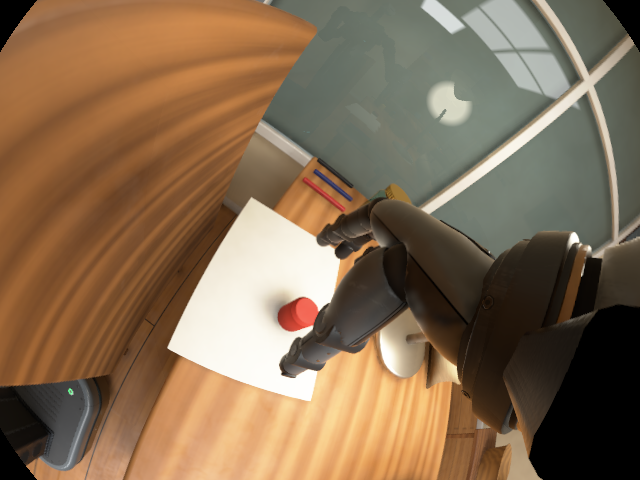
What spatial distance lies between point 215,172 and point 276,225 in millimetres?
149

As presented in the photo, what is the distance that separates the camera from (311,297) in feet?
1.241

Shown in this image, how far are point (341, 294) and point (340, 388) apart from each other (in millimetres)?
320

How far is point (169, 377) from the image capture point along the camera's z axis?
7.74 inches

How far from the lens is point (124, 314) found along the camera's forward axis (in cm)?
24.1

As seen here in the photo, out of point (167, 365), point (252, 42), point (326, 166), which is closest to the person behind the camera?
point (252, 42)

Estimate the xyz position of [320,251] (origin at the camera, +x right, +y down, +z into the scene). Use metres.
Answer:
(0.001, 0.023, 0.443)

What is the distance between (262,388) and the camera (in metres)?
0.255

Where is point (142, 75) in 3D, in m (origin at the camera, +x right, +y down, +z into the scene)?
(-0.100, -0.093, 0.073)

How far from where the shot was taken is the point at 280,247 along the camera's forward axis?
39.2 cm

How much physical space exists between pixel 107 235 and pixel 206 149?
0.502 ft

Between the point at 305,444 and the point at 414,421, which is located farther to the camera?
the point at 414,421

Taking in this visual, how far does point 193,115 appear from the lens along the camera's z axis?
15.6cm

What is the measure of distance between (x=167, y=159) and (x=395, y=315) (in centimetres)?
21.9

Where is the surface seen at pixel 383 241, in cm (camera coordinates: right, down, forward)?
(3.1, 0.1, 10.5)

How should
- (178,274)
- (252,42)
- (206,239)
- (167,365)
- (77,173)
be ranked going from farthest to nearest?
1. (206,239)
2. (178,274)
3. (167,365)
4. (252,42)
5. (77,173)

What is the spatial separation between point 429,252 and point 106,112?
6.69 inches

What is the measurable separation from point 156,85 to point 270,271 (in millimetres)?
307

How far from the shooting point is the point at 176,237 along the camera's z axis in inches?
12.85

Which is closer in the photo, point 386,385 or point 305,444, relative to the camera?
point 305,444

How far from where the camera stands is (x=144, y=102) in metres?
0.091

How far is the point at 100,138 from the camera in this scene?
0.243 feet
